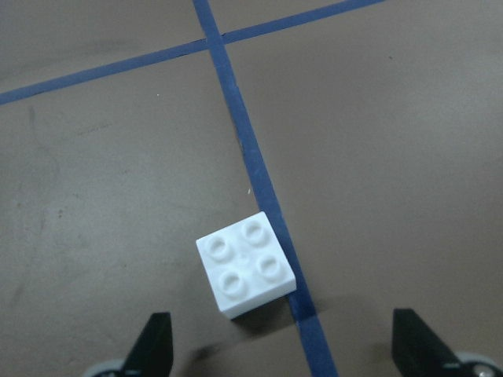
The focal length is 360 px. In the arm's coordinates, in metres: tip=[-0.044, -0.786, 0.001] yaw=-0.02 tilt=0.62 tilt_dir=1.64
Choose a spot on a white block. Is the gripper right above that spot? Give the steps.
White block: pixel (248, 271)
Where the gripper would land: (280, 322)
Gap right in the image ≈ -0.011 m
Gap up in the image ≈ 0.015 m
Image right, in the arm's axes = (cos(yaw), sin(yaw)) = (cos(-0.02), sin(-0.02)) = (1.000, -0.020)
Image up, in the arm's axes = (-sin(yaw), cos(yaw)) = (0.020, 1.000)
Move = gap right × image right + gap up × image up = -0.011 × (1.000, -0.020) + 0.015 × (0.020, 1.000) = (-0.011, 0.015) m
New position = tip + move = (-0.044, -0.786) + (-0.011, 0.015) = (-0.055, -0.771) m
Distance to move = √((-0.011)² + 0.015²) = 0.019 m
Lined up (within 0.02 m)? 0.019 < 0.02, so yes
